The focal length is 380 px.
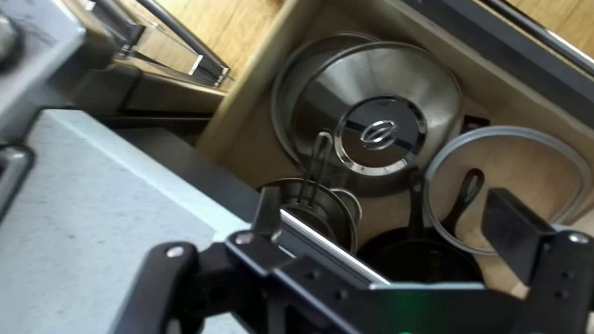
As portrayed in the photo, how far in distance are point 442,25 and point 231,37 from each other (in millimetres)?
820

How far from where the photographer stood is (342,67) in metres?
0.613

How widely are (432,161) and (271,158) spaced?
301 mm

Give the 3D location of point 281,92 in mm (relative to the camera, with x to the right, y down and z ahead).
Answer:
(-28, -136, 687)

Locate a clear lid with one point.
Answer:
(510, 130)

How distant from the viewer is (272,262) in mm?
101

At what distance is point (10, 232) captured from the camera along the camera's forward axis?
0.296m

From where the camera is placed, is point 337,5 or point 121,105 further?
point 337,5

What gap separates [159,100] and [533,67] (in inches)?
17.20

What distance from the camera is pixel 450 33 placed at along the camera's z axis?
48.0 centimetres

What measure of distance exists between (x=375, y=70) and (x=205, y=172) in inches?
13.43

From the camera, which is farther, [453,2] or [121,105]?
[453,2]

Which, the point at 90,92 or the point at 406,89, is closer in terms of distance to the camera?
the point at 90,92

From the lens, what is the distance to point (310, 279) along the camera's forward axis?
0.090 m

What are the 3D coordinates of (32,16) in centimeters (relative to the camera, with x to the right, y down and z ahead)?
(-18.7, -10.7, 27.2)

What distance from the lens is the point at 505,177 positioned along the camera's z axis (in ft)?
2.311

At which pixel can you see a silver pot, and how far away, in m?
[349,203], 0.704 m

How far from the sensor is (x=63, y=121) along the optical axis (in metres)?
0.281

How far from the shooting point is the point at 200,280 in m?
0.109
